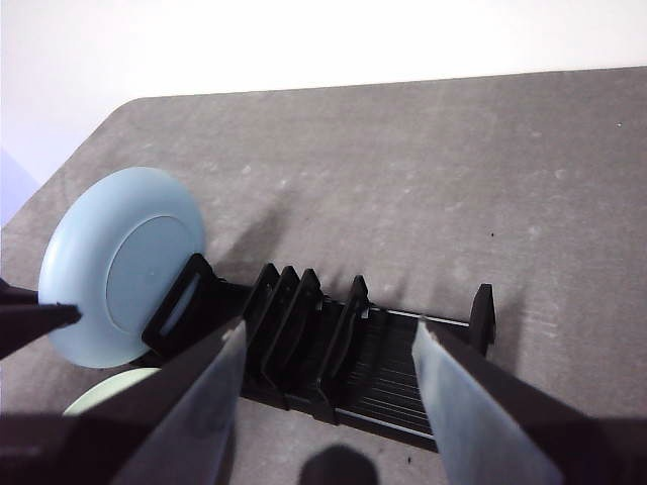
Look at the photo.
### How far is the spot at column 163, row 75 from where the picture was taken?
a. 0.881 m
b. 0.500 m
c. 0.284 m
a

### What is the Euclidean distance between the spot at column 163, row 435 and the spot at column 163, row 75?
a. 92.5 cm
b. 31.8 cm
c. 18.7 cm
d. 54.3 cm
a

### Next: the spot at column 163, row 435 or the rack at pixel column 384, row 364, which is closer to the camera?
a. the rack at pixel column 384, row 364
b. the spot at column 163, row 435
b

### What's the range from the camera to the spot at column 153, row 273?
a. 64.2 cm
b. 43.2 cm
b

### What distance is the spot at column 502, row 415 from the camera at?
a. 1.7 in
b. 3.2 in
b

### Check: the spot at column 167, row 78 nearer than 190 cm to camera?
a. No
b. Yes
b

